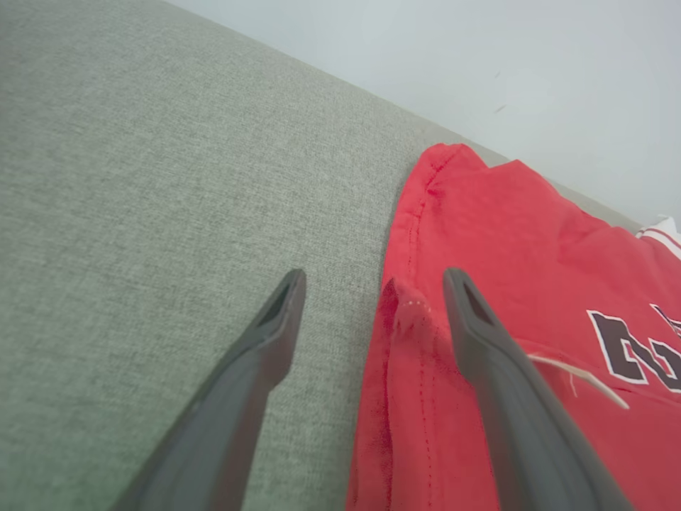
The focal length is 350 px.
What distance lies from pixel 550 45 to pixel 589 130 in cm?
14.6

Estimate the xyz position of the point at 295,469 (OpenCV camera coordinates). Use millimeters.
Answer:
(-14, 65, 102)

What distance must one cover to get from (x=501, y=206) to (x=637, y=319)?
126 millimetres

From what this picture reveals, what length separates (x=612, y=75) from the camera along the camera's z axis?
41.7 centimetres

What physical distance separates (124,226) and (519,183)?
0.218 m

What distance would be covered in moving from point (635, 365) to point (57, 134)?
0.309 metres

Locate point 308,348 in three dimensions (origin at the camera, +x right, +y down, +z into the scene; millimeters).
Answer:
(-12, 34, 125)

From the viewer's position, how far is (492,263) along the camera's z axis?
18.2 cm

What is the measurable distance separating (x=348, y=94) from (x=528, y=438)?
27.8cm

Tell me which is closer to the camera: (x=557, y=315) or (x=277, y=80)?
(x=557, y=315)

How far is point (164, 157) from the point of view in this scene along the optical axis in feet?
0.513

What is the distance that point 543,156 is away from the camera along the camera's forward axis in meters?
0.505

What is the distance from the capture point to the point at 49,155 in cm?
13.7

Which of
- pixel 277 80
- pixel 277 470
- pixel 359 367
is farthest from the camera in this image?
pixel 277 80

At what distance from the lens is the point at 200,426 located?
0.063 m

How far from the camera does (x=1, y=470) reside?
0.082 m

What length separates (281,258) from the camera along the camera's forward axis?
5.66 inches

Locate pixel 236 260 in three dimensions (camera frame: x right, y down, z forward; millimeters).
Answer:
(-40, 2, 136)

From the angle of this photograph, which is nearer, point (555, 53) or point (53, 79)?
point (53, 79)

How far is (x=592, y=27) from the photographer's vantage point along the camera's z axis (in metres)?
0.385

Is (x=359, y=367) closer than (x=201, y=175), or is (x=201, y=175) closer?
(x=359, y=367)

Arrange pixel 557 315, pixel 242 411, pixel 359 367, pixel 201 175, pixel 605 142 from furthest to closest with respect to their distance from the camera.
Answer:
pixel 605 142
pixel 557 315
pixel 201 175
pixel 359 367
pixel 242 411

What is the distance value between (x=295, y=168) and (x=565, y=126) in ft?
1.557
